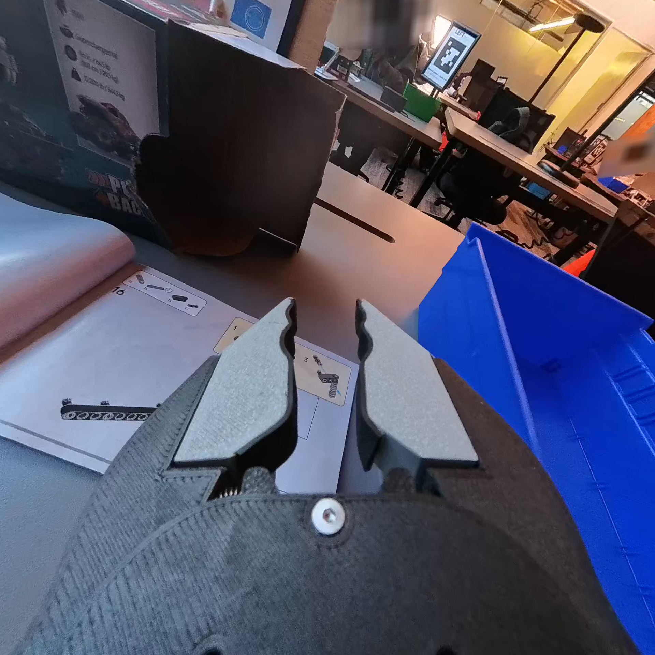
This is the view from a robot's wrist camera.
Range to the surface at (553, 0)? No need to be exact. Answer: About 397 cm.
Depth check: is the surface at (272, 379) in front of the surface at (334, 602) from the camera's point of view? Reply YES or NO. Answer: NO.
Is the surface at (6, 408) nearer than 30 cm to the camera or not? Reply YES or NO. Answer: YES.
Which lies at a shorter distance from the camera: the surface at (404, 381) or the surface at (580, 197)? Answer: The surface at (404, 381).
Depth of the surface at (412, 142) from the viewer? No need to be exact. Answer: About 146 cm.
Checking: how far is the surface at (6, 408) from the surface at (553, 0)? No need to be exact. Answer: About 702 cm.
